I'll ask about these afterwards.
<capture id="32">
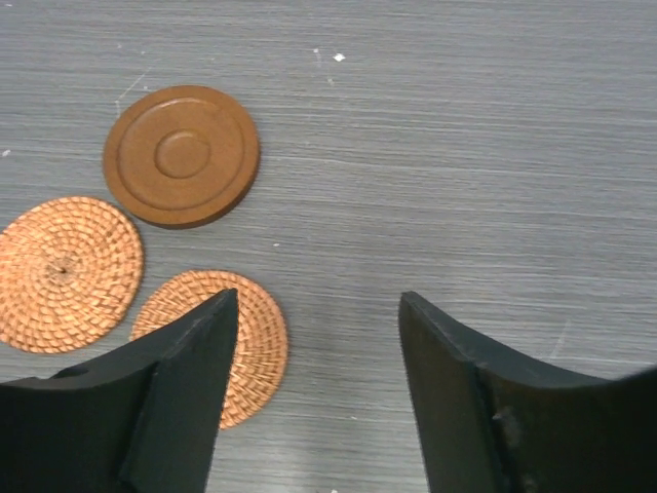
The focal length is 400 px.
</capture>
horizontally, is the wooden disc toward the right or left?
left
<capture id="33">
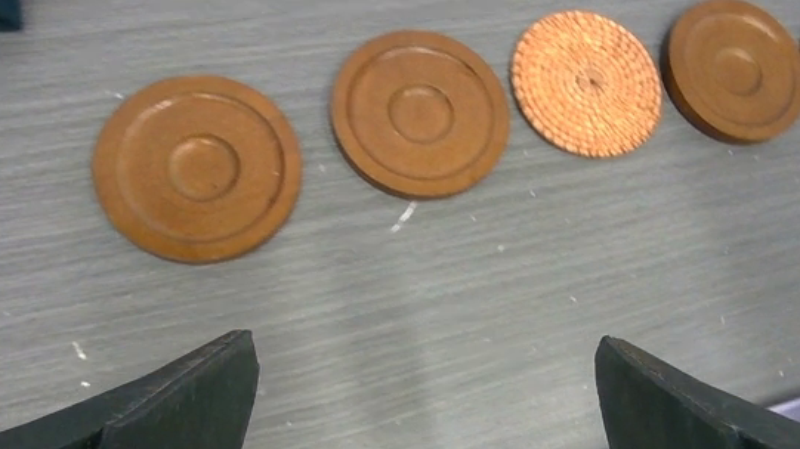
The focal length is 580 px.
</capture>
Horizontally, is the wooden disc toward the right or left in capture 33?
right
